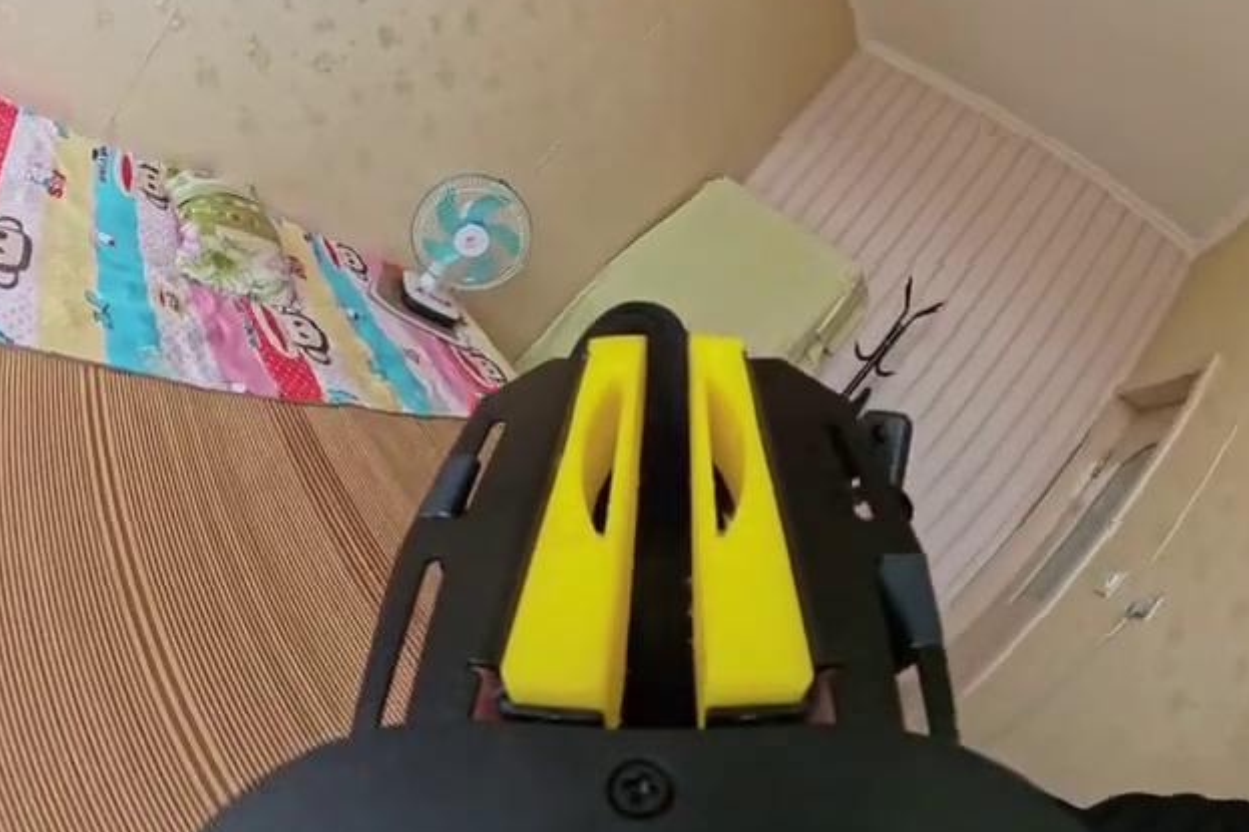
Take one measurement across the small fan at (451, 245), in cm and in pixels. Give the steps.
Physical size ≈ 29.8 cm
Edges: (413, 226), (512, 275)
Size in the image = √((512 - 413)² + (275 - 226)²) = 110 px
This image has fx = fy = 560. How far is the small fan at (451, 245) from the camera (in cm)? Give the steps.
Depth = focal length · physical size / size in the image = 560 · 29.8 / 110 = 151.7 cm
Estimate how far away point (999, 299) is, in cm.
228.4
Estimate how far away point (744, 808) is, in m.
0.045
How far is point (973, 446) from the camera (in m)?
2.227
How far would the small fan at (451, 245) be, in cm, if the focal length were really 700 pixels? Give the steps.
Depth = focal length · physical size / size in the image = 700 · 29.8 / 110 = 189.6 cm
